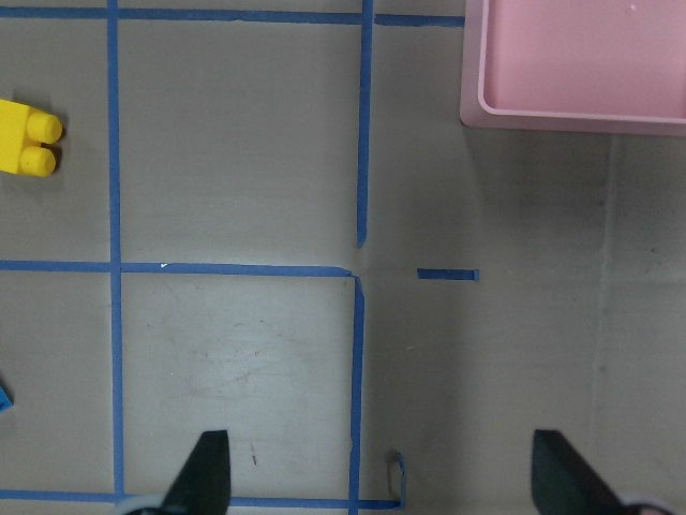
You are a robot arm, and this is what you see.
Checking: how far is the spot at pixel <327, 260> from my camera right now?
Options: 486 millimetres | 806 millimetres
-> 486 millimetres
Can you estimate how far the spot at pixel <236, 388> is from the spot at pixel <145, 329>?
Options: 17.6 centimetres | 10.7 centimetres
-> 10.7 centimetres
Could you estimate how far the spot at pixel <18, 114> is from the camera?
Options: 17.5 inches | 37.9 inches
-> 17.5 inches
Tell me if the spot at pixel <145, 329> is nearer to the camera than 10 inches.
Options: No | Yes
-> No
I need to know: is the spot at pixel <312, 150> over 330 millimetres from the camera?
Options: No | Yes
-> Yes
